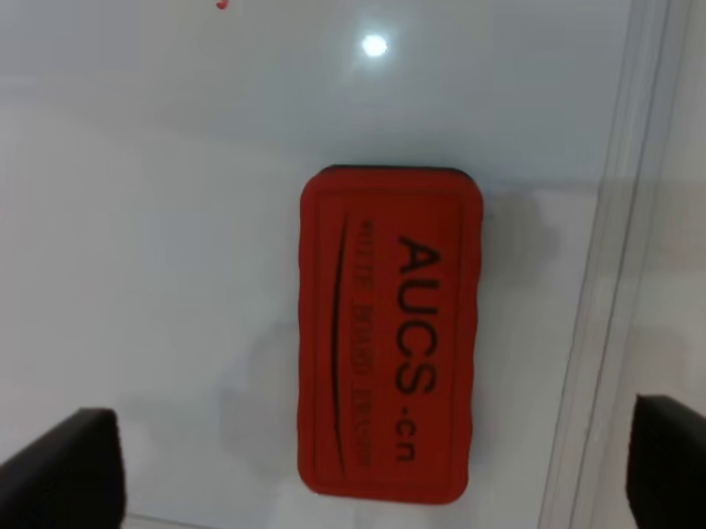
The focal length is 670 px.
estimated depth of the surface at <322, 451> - 235 mm
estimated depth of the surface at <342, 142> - 235 mm
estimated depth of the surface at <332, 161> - 237 mm
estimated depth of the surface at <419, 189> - 220 mm
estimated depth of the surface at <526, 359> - 244 mm
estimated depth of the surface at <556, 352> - 243 mm
